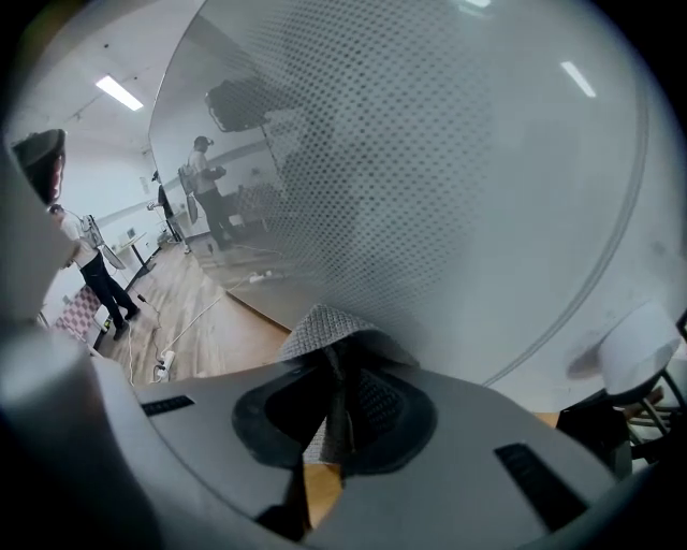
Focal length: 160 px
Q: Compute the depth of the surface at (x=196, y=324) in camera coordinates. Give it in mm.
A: Approximately 1147 millimetres.
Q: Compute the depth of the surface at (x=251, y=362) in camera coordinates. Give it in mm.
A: Approximately 899 millimetres.
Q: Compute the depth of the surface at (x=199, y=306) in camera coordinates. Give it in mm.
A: Approximately 1337 millimetres.
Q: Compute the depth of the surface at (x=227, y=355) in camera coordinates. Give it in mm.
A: Approximately 941 millimetres.
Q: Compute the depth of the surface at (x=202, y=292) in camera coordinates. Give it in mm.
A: Approximately 1519 millimetres.
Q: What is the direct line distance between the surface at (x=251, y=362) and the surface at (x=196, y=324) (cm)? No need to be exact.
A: Approximately 78 centimetres.
